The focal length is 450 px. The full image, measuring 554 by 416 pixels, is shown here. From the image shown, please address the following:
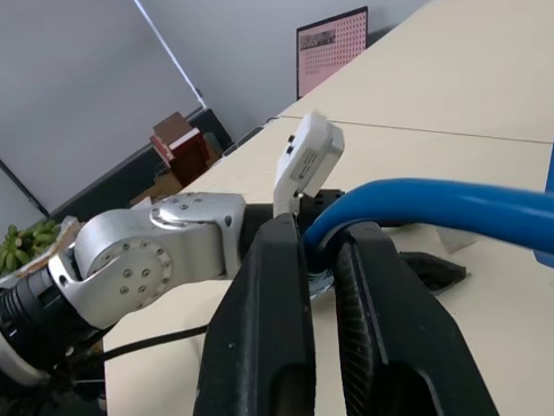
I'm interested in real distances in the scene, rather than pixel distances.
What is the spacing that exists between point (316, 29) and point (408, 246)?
91.4 cm

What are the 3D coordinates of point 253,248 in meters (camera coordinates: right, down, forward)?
(-0.004, 0.007, 0.084)

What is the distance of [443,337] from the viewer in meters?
0.066

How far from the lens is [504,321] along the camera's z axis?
0.248 m

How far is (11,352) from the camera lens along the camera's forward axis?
0.276m

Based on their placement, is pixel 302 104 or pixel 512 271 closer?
pixel 512 271

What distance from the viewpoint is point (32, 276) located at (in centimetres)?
28.9

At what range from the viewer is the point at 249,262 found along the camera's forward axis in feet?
0.262

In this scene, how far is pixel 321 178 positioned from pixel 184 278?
112mm

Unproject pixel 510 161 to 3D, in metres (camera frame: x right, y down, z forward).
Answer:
(0.179, -0.036, 0.348)

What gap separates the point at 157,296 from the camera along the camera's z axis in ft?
0.960

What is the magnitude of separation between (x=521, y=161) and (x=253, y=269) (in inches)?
12.95

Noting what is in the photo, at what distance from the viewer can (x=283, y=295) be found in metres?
0.070

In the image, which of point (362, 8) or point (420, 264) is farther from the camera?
point (362, 8)

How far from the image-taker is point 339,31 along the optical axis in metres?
1.048

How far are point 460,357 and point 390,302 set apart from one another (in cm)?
1.2

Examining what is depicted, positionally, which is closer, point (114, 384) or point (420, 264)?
point (420, 264)
